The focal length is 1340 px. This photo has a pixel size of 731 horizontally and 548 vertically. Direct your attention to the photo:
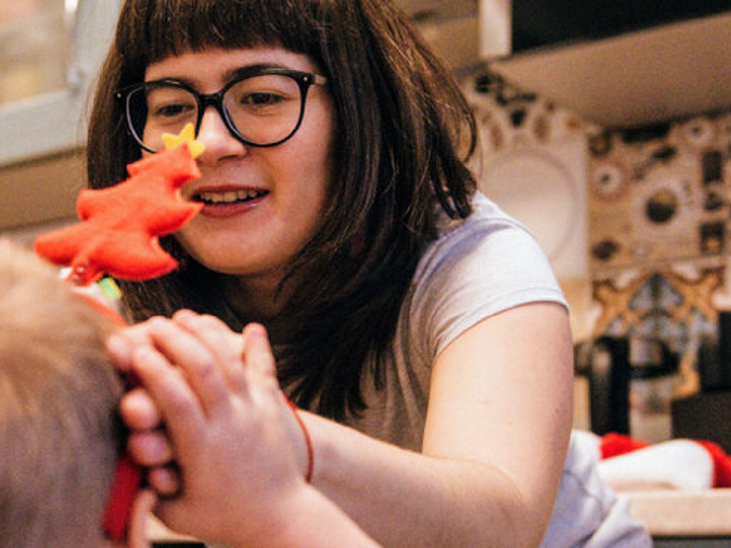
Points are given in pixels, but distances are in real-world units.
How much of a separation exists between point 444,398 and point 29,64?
1.61 meters

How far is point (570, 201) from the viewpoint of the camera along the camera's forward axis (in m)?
2.07

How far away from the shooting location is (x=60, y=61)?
224 cm

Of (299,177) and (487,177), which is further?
(487,177)

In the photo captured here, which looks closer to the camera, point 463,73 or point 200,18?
point 200,18

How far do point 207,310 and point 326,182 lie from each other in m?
0.15

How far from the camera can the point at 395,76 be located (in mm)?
1065

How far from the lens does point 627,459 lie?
4.81 feet

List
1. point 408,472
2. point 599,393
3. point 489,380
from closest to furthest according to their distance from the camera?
point 408,472
point 489,380
point 599,393

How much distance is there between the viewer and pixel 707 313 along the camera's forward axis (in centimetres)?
193

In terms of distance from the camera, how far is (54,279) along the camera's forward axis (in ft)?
1.98

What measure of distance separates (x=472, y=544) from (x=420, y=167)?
37cm

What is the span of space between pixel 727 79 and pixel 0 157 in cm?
115

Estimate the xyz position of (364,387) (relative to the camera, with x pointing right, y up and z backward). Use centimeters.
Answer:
(0, -9, -105)

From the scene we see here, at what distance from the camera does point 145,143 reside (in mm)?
1042

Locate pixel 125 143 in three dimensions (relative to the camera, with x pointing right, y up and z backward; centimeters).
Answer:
(-20, 11, -110)

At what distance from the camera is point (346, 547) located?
599 mm

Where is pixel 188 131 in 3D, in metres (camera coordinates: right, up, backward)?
(-0.12, 0.10, -0.89)

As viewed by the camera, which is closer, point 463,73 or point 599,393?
point 599,393

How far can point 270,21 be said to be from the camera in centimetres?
101

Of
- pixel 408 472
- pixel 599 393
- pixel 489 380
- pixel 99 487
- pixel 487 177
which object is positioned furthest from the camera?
pixel 487 177

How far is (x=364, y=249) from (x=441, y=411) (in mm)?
196

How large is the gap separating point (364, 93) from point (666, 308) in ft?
3.40
